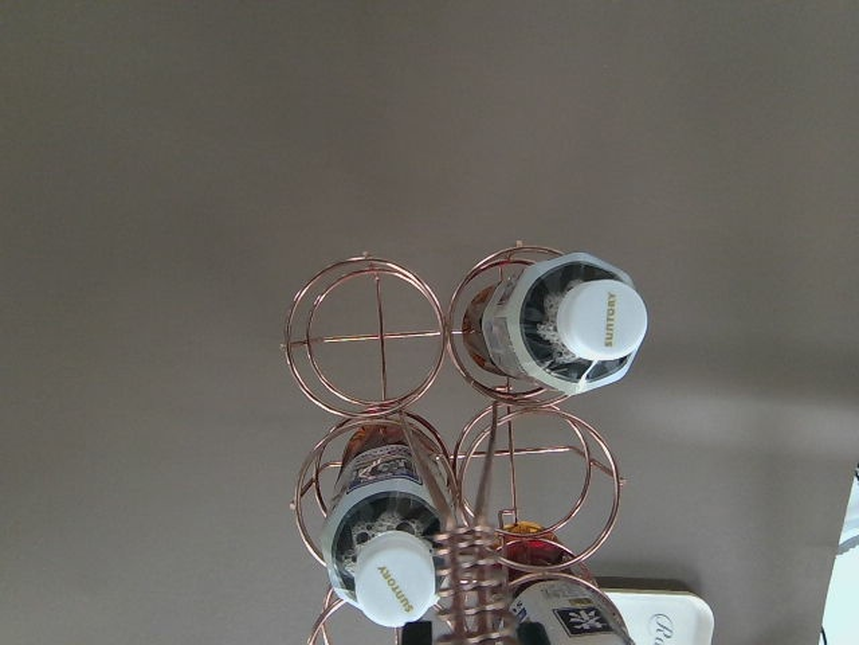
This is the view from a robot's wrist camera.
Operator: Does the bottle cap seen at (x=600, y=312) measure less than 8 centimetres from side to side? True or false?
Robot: True.
